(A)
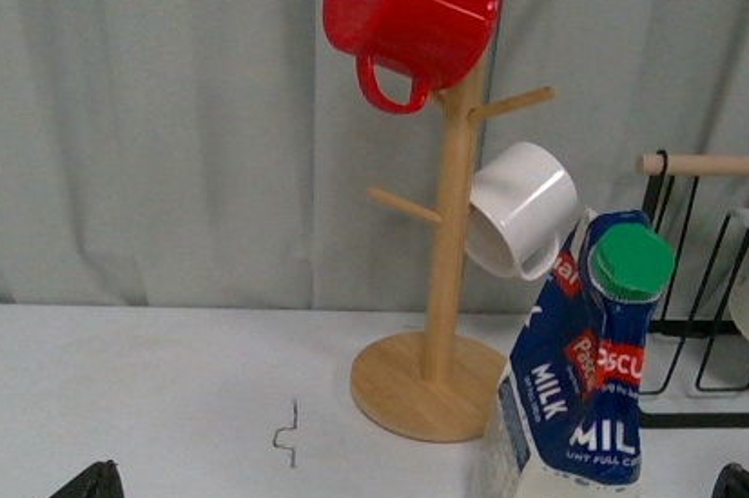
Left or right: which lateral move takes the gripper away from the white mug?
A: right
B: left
B: left
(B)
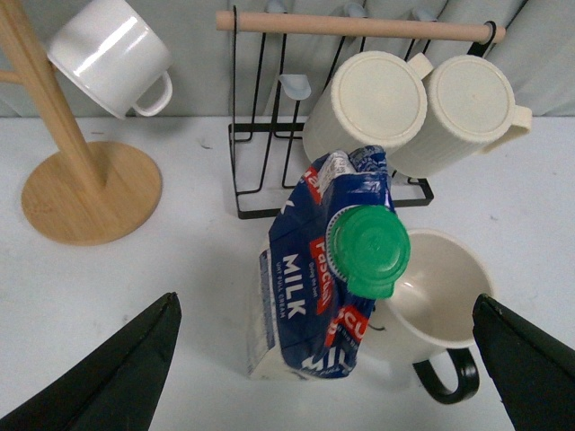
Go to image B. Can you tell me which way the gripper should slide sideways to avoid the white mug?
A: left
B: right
B: right
